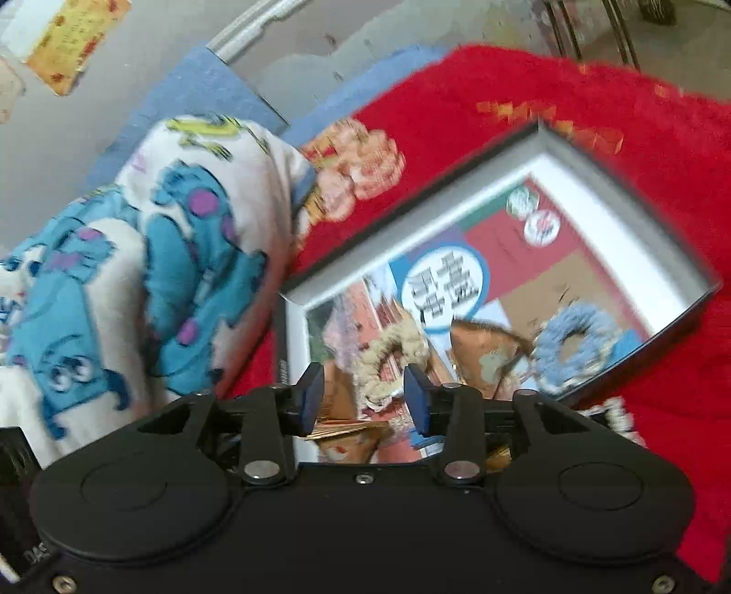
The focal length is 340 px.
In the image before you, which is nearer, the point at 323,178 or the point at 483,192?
the point at 483,192

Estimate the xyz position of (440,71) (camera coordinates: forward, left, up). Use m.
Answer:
(0.509, -0.138, 0.384)

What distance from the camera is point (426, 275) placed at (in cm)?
29.0

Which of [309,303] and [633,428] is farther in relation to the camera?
[309,303]

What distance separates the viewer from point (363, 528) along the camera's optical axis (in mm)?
42

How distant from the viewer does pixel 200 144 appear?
36.0cm

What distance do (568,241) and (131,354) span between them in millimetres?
429

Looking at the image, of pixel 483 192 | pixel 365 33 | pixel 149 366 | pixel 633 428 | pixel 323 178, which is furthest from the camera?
pixel 365 33

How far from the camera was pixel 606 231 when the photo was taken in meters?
0.20

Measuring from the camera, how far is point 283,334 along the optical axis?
13.12 inches

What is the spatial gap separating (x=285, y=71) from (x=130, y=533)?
1116 mm

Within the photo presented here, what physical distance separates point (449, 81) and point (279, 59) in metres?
0.65

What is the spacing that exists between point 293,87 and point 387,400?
1.00 metres

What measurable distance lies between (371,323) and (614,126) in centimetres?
31.7

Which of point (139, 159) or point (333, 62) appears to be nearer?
point (139, 159)

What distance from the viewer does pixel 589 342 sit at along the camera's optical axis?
150 millimetres

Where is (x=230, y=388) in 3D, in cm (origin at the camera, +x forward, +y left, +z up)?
(38.7, 16.4, -12.5)

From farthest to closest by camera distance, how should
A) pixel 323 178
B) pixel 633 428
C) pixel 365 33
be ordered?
1. pixel 365 33
2. pixel 323 178
3. pixel 633 428

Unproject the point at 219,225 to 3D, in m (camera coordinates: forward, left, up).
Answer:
(0.336, 0.152, 0.066)

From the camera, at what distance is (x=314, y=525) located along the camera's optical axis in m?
0.04

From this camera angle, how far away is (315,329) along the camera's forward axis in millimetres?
340

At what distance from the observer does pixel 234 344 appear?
36.4cm

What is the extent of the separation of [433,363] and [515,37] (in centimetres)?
135.5
